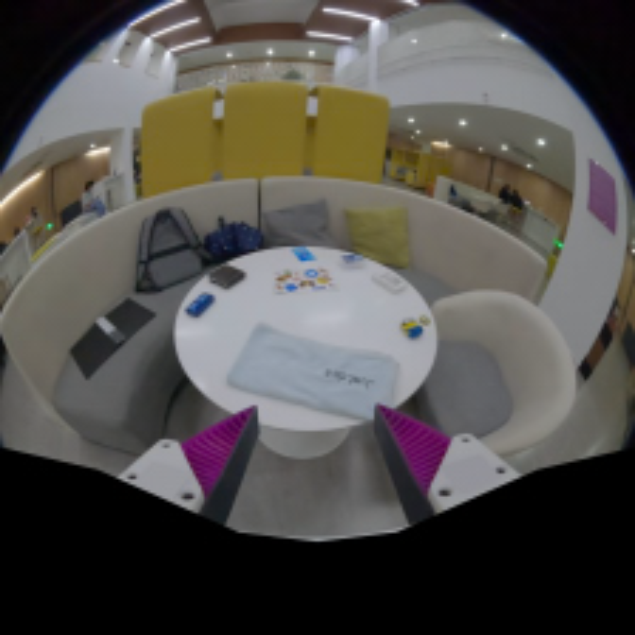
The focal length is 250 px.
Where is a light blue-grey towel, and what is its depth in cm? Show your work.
Pixel: (310, 364)
Edge pixels: (238, 355), (393, 392)
Span in pixels = sqrt((393 - 238)^2 + (392 - 355)^2) = 159 px
True span ≈ 37.9 cm
Depth = focal length * true span / span in pixels = 250 * 37.9 / 159 = 59.6 cm
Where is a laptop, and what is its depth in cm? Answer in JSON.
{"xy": [114, 338], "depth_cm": 83.9}
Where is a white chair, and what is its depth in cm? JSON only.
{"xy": [514, 355], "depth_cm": 79.7}
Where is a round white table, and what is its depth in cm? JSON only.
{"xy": [222, 321], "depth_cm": 68.4}
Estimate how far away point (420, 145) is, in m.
6.49
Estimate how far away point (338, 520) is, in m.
0.79
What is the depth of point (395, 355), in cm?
63.1
